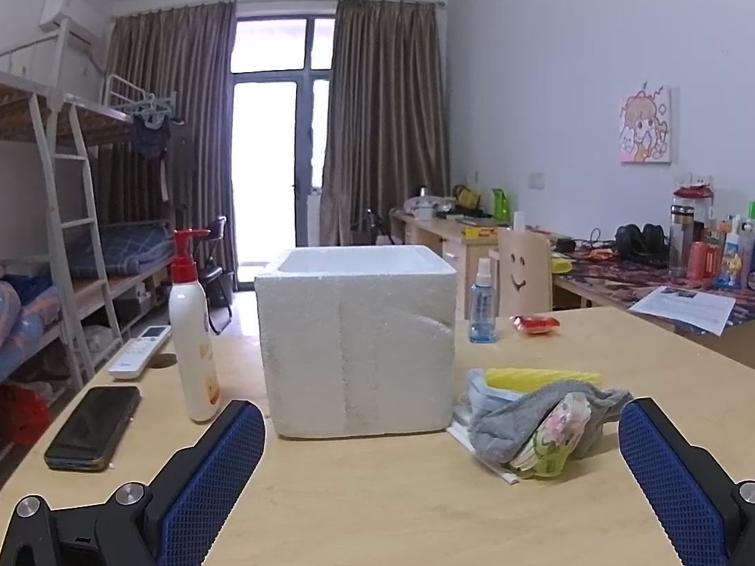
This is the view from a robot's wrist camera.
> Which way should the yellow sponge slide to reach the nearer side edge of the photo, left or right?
Right.
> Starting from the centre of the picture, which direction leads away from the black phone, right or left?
Right.
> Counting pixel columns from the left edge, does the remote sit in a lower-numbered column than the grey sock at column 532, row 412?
Yes.
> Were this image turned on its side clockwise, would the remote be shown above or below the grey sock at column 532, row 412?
Above.
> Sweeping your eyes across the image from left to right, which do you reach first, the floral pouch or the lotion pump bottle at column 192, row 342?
The lotion pump bottle.
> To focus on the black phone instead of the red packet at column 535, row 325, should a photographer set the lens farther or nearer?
Nearer.
